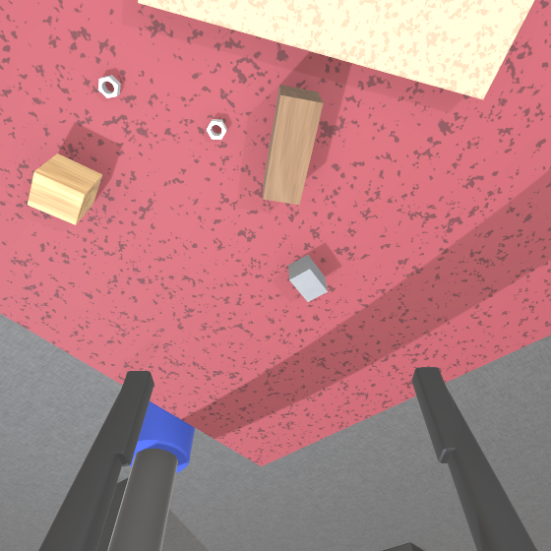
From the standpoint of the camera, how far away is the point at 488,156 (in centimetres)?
31.2

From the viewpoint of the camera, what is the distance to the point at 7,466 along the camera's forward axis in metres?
2.03

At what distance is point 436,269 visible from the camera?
1.235 feet

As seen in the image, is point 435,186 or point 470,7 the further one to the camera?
point 435,186

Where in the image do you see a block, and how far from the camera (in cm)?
(291, 144), 27.0 cm

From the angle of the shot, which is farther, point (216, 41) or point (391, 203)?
point (391, 203)

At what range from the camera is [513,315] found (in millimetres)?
413

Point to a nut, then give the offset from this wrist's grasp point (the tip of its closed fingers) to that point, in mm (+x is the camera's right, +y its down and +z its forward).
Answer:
[213,133], offset (-50, -143, 154)

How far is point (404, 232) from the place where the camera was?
352 millimetres

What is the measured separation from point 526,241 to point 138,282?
368mm

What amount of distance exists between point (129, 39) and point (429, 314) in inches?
14.14

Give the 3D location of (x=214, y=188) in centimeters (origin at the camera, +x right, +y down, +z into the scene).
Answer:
(-5.0, -7.2, 32.5)

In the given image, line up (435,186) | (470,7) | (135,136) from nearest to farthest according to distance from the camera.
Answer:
(470,7)
(135,136)
(435,186)

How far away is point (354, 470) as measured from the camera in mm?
2086

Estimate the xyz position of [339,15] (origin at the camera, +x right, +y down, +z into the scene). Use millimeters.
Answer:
(39, -156, 235)

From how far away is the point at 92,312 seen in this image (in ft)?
1.33

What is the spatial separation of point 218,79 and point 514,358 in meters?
1.71

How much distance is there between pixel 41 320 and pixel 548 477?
2.68m

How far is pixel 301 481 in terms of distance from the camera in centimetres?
214.9
